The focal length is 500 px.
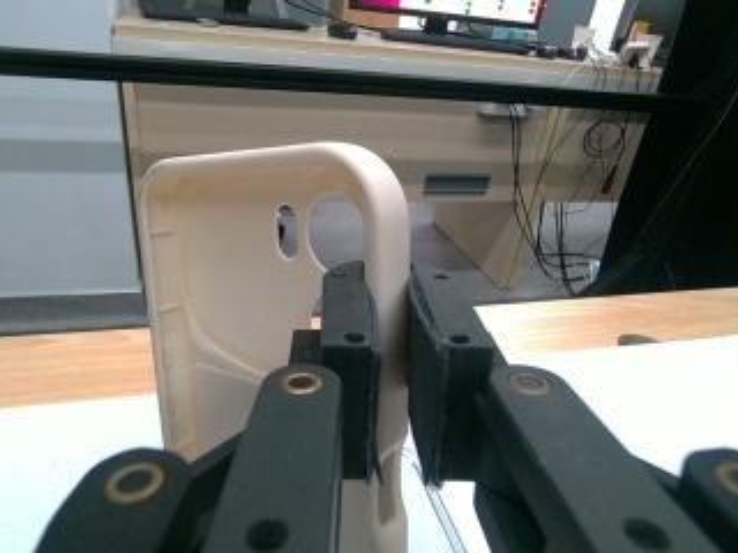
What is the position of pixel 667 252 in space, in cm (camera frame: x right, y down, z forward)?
(79.6, -6.5, 138.9)

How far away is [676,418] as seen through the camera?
1.111ft

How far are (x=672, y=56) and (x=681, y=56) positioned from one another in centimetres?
2.0

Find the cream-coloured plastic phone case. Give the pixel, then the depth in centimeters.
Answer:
[261,312], 13.2 centimeters

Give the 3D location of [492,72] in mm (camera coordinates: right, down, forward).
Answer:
(325, -543, 1351)

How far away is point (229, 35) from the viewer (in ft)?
3.74

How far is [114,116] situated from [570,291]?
1539 mm

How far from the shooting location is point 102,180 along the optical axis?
117.5 centimetres

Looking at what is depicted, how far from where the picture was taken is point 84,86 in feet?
3.51

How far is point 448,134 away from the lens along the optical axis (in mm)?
1428

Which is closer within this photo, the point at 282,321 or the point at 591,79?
the point at 282,321

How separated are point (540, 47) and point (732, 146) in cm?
59.7

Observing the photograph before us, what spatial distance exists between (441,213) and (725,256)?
101.4 centimetres

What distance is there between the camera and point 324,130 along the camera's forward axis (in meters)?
1.31

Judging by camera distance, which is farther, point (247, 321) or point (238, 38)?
point (238, 38)

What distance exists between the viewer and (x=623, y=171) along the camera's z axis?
1650 millimetres

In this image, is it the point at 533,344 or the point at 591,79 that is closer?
the point at 533,344

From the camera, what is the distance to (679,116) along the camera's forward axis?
4.140 ft
